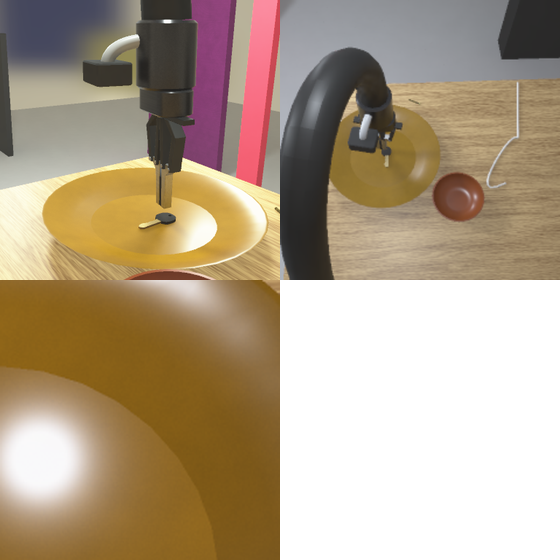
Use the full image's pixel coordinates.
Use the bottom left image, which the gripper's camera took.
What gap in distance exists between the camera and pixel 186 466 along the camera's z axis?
0.166m

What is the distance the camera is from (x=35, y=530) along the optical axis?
0.157 metres

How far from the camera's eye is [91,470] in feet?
0.526

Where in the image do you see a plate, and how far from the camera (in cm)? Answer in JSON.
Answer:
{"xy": [34, 428], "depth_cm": 15.7}

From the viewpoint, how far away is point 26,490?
6.16 inches
